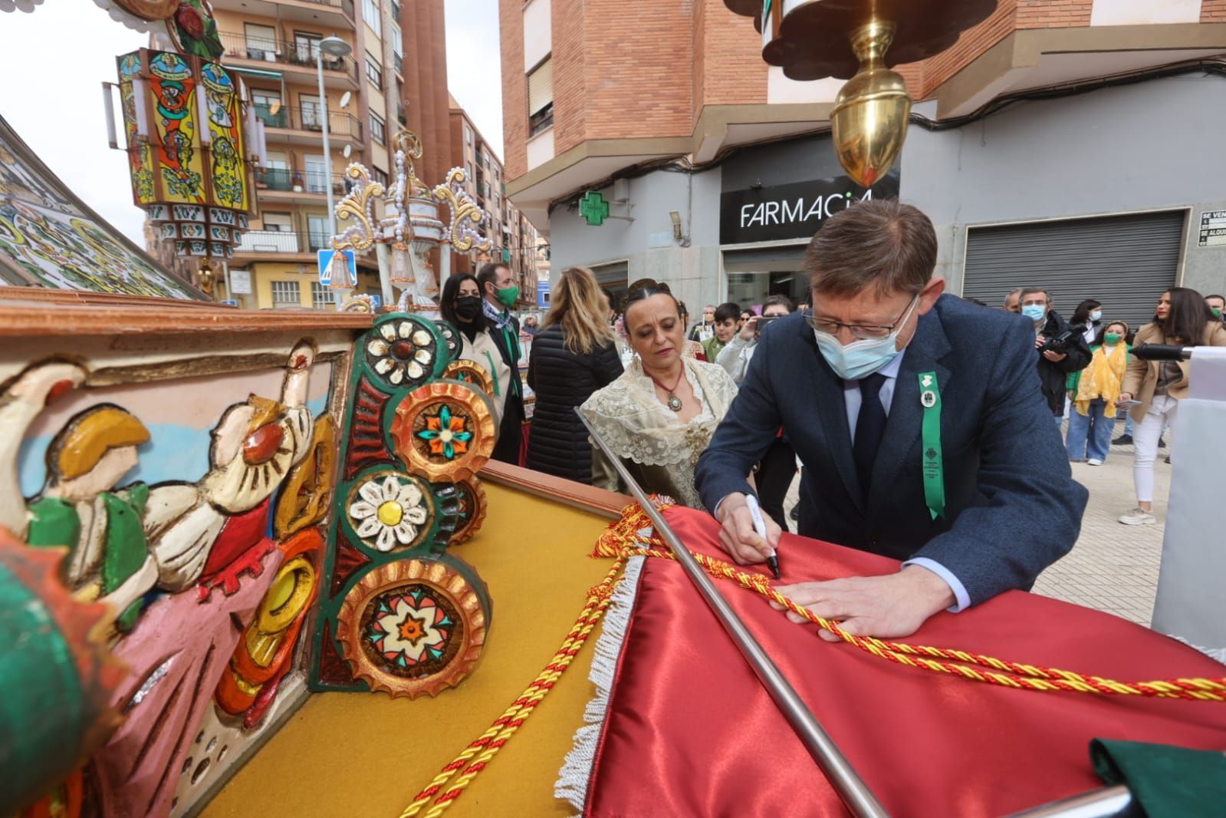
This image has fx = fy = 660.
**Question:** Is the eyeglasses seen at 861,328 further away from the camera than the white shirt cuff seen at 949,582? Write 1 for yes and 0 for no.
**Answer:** 1

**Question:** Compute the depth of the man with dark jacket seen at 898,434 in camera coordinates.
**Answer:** 924 millimeters

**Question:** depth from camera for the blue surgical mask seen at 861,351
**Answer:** 911 millimeters

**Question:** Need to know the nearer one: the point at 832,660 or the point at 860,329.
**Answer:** the point at 832,660

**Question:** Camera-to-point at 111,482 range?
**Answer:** 516 millimeters

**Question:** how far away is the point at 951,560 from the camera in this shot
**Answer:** 737 millimeters

